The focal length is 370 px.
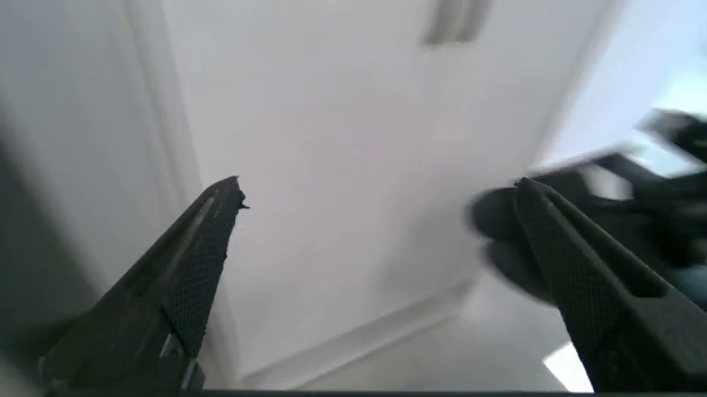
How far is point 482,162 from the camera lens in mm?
424

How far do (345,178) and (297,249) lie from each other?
8.9 cm

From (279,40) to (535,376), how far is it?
723mm

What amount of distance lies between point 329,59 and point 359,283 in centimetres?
29.1

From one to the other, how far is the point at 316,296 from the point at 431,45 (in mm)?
297

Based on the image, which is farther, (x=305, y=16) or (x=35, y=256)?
(x=35, y=256)

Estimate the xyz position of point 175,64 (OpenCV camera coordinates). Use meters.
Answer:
(-0.102, -0.077, 0.210)

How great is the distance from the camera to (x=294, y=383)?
59.5 cm

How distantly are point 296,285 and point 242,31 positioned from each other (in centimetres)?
26.7

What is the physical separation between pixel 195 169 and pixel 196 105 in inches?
1.87

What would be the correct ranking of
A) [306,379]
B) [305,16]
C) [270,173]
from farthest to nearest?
[306,379] → [270,173] → [305,16]

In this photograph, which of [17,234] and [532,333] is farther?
[532,333]

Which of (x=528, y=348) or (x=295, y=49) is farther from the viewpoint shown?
(x=528, y=348)

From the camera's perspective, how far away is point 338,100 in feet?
0.916

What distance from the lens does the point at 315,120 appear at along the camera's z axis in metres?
0.280

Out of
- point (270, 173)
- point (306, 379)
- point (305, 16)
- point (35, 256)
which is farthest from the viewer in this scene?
point (306, 379)

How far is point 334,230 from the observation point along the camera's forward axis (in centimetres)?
37.1

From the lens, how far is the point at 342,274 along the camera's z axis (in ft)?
1.411

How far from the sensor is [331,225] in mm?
363

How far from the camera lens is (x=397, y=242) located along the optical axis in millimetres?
441

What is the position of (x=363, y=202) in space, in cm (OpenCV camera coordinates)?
(0.9, 0.5, 36.6)

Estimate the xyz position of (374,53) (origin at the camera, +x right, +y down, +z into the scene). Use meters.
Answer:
(0.015, -0.106, 0.269)

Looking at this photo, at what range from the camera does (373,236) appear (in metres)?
0.411
